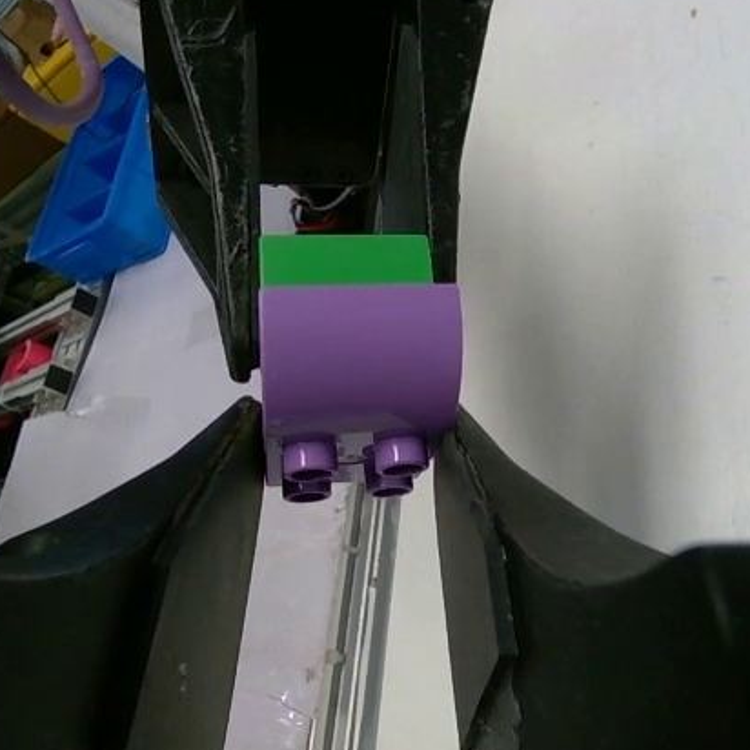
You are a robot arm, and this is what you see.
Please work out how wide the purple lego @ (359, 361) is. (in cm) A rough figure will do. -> About 3 cm.
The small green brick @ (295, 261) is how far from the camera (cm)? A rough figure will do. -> About 13 cm.
